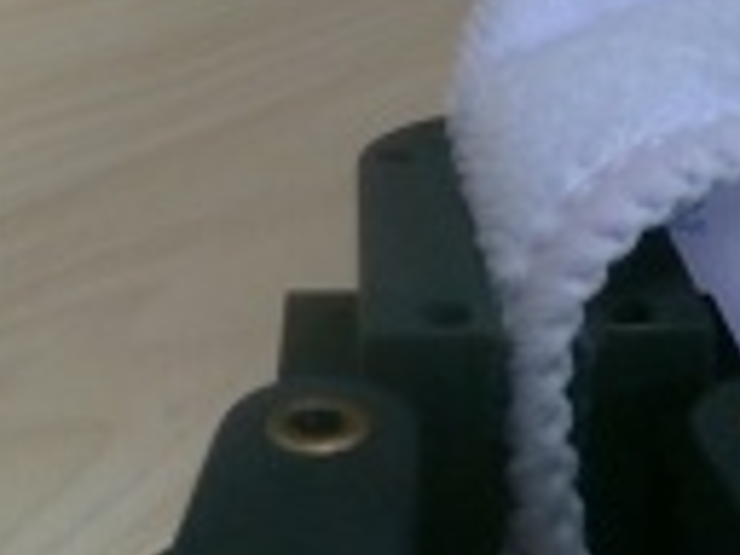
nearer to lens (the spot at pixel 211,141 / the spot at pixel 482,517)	The spot at pixel 482,517
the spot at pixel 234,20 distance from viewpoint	342 mm
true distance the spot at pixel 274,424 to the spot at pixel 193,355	191 mm
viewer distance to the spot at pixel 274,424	74 mm
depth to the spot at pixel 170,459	244 mm
